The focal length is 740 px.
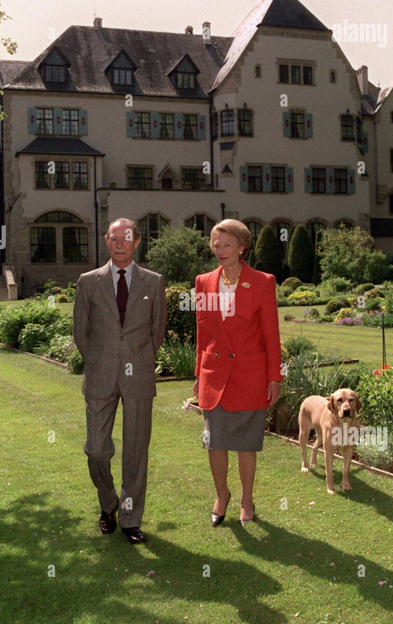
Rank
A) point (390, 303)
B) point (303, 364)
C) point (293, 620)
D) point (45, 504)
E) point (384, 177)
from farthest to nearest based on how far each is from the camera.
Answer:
point (384, 177), point (390, 303), point (303, 364), point (45, 504), point (293, 620)

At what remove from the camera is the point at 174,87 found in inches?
1692

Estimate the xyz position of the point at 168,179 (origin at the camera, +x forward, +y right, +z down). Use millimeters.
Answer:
(42844, -1603, -7635)

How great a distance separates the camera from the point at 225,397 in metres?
5.22

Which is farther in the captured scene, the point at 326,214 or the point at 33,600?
the point at 326,214

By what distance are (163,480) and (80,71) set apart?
38712 millimetres

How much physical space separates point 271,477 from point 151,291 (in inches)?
96.4

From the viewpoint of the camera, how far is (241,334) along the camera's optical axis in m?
5.22

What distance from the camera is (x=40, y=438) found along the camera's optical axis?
334 inches

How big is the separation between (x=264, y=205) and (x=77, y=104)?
1174cm

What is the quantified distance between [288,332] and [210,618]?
15.5m

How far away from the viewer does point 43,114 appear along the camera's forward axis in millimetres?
40405

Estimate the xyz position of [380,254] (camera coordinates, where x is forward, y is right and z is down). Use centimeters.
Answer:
(3391, 843, -265)

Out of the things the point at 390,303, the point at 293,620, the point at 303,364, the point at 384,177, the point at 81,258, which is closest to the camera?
the point at 293,620

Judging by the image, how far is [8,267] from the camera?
37913 millimetres

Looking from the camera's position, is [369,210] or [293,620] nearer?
[293,620]

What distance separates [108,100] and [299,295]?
59.9 feet

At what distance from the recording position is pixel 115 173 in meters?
41.7

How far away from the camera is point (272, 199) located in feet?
139

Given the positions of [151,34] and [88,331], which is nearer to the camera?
[88,331]

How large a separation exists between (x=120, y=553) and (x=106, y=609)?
85 cm

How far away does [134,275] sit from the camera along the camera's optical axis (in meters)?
5.18

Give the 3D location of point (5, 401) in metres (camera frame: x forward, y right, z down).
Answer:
(10.88, -2.80, 1.31)
